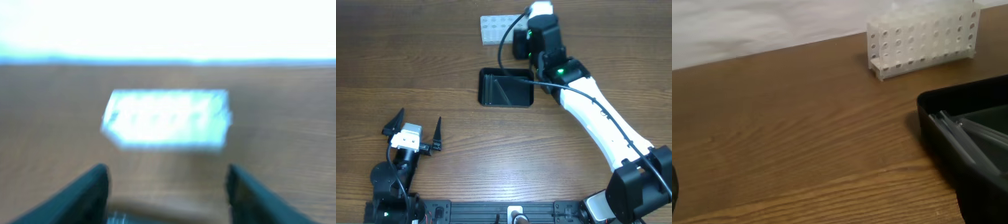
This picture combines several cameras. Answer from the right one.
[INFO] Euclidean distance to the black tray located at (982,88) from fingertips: 34.2 cm.
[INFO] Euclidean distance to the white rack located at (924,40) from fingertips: 42.2 cm.
